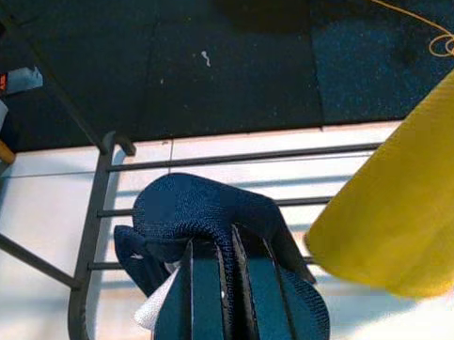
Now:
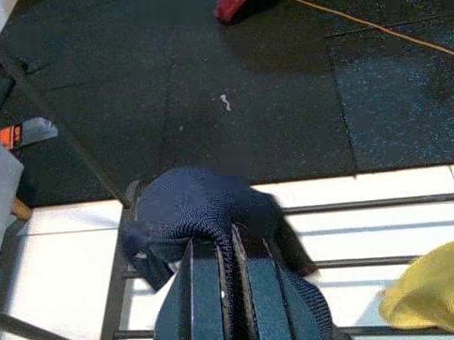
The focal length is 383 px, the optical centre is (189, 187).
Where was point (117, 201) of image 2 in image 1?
[94, 147]
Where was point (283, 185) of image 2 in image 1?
[254, 134]
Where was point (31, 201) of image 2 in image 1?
[15, 146]
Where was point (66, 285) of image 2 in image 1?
[46, 221]
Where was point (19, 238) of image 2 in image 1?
[2, 179]
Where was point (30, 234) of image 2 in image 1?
[13, 176]
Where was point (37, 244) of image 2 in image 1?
[18, 185]
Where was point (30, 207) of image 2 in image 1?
[14, 151]
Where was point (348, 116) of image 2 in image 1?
[320, 74]
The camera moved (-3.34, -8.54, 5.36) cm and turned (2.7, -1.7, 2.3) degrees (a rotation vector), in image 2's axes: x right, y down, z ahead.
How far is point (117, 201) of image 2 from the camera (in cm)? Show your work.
Match in image 1: (94, 147)
Lens distortion: small
With the camera's turn undone = (94, 147) rotated by (-2.7, 1.7, -2.3) degrees = (105, 169)
Disparity in y = 169 − 201 = -32 px
Pixels from centre = 169 − 187 = -18 px
Depth = (focal length × move down − pixels from centre × move ahead) / disparity = (383 × (-8.54) − (-18) × 5.36) / (-32) = (-3270.82 − (-96.48)) / (-32) = -3174.34 / (-32) = 99.2 cm
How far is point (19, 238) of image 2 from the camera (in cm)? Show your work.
Match in image 1: (2, 179)
Lens distortion: small
With the camera's turn undone = (2, 179) rotated by (-2.7, 1.7, -2.3) degrees = (16, 204)
Disparity in y = 204 − 238 = -34 px
Pixels from centre = 204 − 187 = 17 px
Depth = (focal length × move down − pixels from centre × move ahead) / disparity = (383 × (-8.54) − 17 × 5.36) / (-34) = (-3270.82 − 91.12) / (-34) = -3361.94 / (-34) = 98.9 cm
